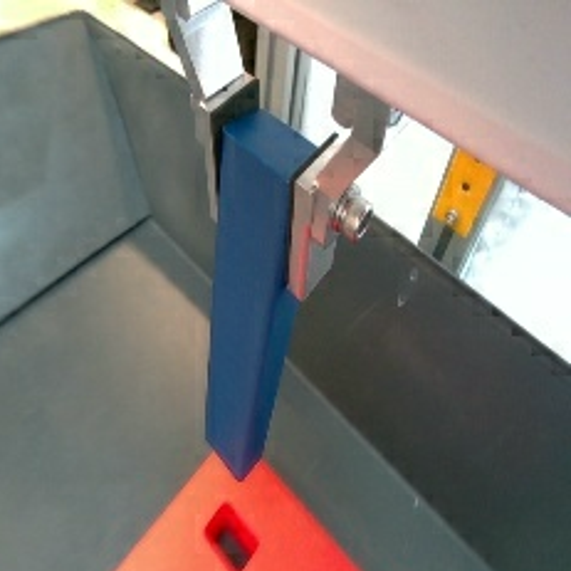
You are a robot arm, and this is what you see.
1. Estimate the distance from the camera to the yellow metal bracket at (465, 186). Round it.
30 cm.
